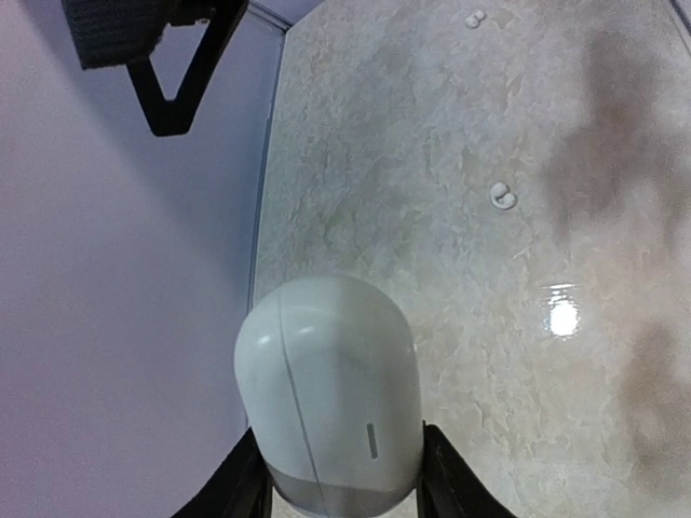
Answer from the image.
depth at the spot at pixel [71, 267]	47 centimeters
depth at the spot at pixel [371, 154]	50 centimeters
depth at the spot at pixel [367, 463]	7 centimeters
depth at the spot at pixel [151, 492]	49 centimeters
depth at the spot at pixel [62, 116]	47 centimeters
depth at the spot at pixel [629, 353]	23 centimeters
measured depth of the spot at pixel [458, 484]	6 centimeters
